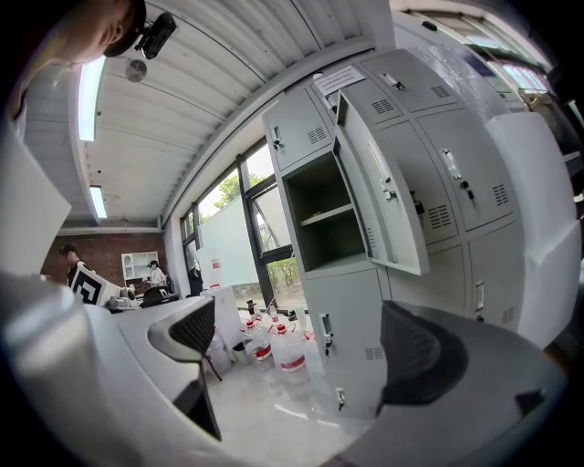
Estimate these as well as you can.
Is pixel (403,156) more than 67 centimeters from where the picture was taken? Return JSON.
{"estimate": false}
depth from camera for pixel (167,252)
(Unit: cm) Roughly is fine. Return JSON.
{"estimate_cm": 299}
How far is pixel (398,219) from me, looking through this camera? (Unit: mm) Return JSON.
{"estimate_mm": 220}
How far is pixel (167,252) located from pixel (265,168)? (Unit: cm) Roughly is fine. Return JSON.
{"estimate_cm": 369}
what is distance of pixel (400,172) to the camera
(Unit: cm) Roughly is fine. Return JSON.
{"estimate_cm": 19}
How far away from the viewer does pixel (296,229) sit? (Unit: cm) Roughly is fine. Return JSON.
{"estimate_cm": 56}
